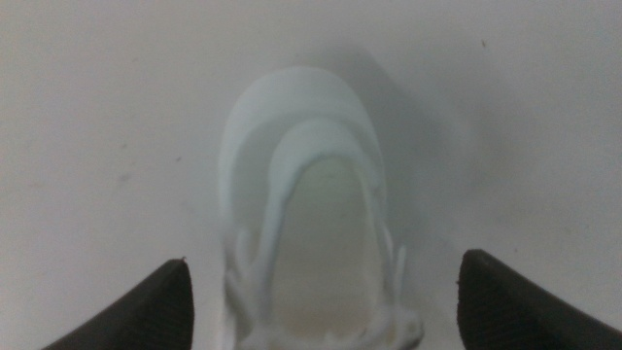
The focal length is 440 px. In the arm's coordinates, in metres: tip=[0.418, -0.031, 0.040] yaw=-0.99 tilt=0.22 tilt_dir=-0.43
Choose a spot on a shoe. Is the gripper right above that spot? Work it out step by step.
Shoe: at (311, 194)
Going straight down, the gripper lands at: (315, 251)
Offset right in the image ≈ 0.000 m
Offset up in the image ≈ 0.018 m
Image right, in the arm's axes = (cos(yaw), sin(yaw)) = (cos(-0.99), sin(-0.99)) = (0.549, -0.836)
Image up, in the arm's axes = (-sin(yaw), cos(yaw)) = (0.836, 0.549)
Move = offset right · image right + offset up · image up = 0.000 · (0.549, -0.836) + 0.018 · (0.836, 0.549) = (0.015, 0.010) m
New position = tip + move = (0.418, -0.031) + (0.015, 0.010) = (0.433, -0.021) m
Distance to move = √(0.015² + 0.010²) = 0.018 m
Lined up (within 0.02 m)? 0.018 < 0.02, so yes
